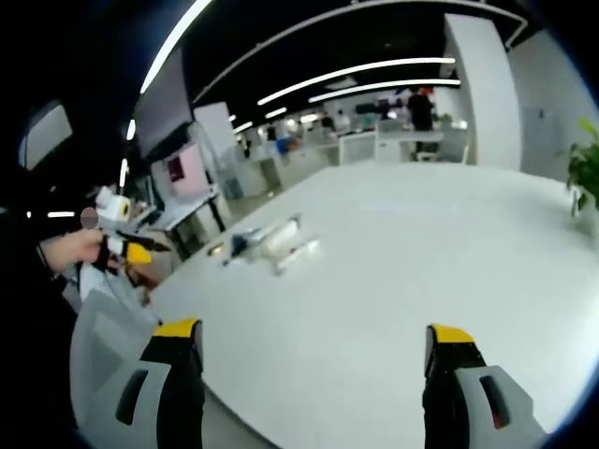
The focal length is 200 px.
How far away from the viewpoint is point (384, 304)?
0.278 m

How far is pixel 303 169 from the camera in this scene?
289.8 centimetres

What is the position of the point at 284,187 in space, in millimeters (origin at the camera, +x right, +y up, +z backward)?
(-441, 774, -3246)

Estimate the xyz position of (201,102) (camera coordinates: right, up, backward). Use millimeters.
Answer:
(-2768, 3319, -3633)

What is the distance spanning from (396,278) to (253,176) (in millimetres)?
3919

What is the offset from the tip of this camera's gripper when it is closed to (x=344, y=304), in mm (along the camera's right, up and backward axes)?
(42, -57, -172)

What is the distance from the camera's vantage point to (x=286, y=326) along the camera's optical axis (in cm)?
28.7

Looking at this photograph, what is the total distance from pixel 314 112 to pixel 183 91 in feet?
16.918

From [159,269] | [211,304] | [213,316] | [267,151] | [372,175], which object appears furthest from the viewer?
[267,151]

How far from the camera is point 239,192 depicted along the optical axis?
4.081 metres

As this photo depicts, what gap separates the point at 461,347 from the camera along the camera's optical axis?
63 millimetres

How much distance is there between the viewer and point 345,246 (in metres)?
0.438

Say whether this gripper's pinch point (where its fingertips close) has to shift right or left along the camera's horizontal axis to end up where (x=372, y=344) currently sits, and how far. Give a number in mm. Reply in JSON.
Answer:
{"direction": "right", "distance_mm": 69}

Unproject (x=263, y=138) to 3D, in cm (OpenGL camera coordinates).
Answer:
(-136.2, 270.0, -508.6)

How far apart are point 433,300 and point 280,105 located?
232.90 inches

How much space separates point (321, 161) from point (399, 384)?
2826mm

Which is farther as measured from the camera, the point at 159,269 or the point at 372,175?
the point at 159,269

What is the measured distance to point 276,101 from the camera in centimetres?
464.8

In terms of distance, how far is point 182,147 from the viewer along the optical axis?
2.267 ft

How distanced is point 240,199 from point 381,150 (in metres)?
3.141

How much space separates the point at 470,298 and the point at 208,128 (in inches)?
203.73

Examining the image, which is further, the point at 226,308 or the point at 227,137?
the point at 227,137

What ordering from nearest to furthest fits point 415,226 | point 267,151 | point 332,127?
point 415,226 < point 267,151 < point 332,127

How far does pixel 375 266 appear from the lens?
358 millimetres

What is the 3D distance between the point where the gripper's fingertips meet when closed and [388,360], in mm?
151

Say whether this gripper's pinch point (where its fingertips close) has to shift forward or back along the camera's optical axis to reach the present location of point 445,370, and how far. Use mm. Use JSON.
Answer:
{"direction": "back", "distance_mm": 75}
